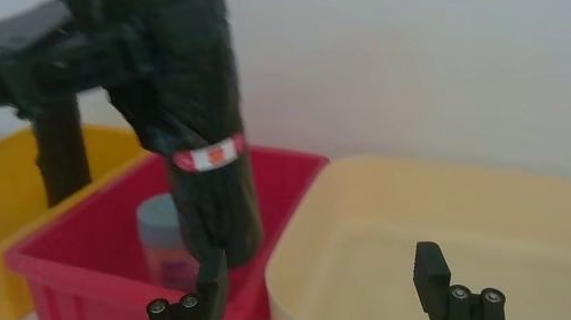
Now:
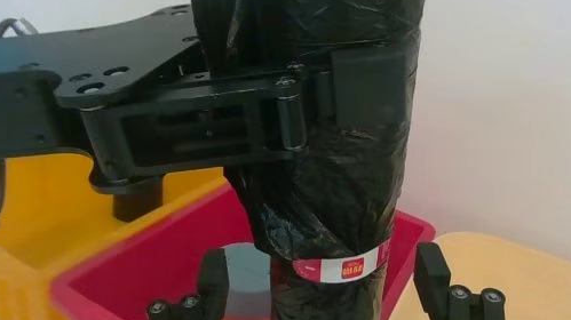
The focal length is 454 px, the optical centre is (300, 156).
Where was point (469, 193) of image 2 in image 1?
[358, 128]
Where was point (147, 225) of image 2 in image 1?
[80, 199]
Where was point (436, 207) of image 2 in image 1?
[334, 146]
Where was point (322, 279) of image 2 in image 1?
[197, 168]
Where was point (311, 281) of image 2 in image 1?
[190, 171]
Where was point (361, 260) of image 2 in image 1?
[222, 150]
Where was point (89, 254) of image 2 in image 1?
[33, 228]
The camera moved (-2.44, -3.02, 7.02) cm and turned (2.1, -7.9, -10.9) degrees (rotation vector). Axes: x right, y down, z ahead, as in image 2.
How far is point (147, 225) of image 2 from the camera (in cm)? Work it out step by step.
In image 1: (80, 199)
Lens distortion: small
With the camera's turn undone = (80, 199) rotated by (-2.1, 7.9, 10.9) degrees = (147, 178)
Disparity in y = 178 - 225 = -47 px
Pixels from centre = 178 - 156 = 22 px
Depth = (focal length * move down - pixels from centre * move ahead) / disparity = (454 * (-3.02) - 22 * 7.02) / (-47) = (-1371.08 - 154.44) / (-47) = -1525.52 / (-47) = 32.5 cm
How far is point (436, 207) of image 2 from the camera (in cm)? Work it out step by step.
In image 1: (334, 146)
Lens distortion: small
With the camera's turn undone = (334, 146) rotated by (-2.1, 7.9, 10.9) degrees = (397, 175)
Disparity in x = 397 - 436 = -39 px
Pixels from centre = 397 - 300 = 97 px
Depth = (focal length * move right - pixels from centre * move ahead) / disparity = (454 * (-2.44) - 97 * 7.02) / (-39) = (-1107.76 - 680.94) / (-39) = -1788.7 / (-39) = 45.9 cm
